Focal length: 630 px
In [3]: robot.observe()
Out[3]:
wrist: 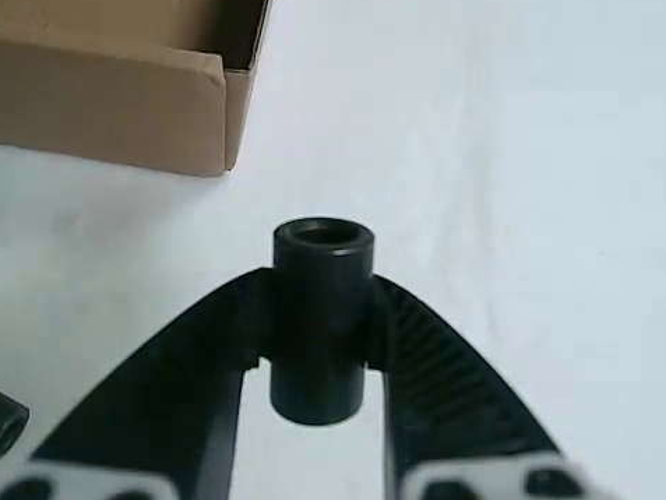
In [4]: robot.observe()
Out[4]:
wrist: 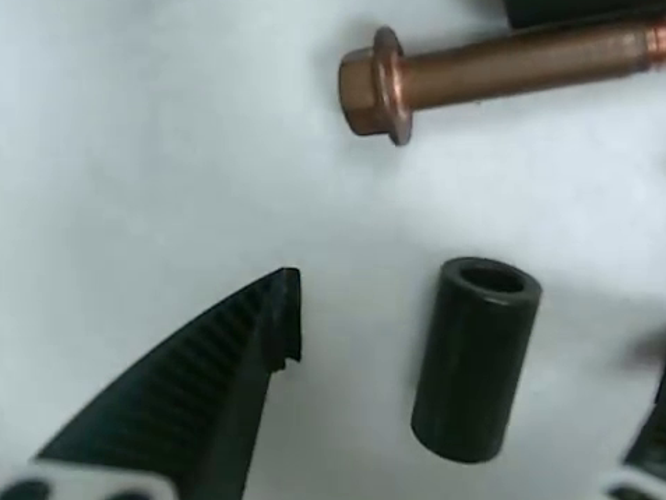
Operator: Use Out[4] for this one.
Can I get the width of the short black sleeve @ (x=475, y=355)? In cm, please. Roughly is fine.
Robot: 2 cm.
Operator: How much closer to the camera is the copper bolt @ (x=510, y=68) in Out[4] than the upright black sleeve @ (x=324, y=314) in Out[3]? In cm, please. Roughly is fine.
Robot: 3 cm.
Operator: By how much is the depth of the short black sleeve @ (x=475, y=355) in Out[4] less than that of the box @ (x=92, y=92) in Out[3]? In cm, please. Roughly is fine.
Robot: 7 cm.
